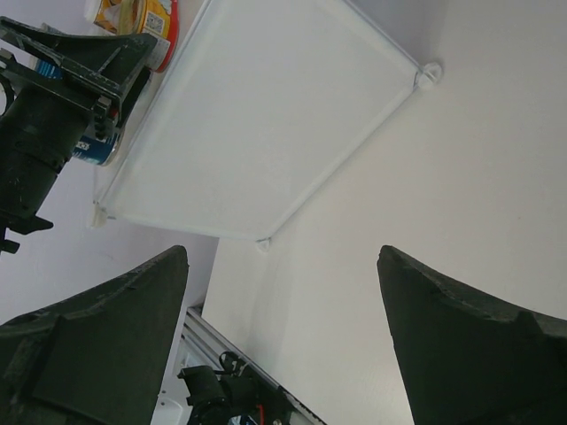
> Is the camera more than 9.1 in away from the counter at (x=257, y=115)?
yes
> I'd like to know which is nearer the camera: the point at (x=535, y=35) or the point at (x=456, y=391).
point at (x=456, y=391)
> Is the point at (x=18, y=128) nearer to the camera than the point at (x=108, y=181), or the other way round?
point at (x=18, y=128)
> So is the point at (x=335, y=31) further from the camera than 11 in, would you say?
yes
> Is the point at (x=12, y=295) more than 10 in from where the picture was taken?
yes
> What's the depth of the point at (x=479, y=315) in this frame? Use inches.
2.9
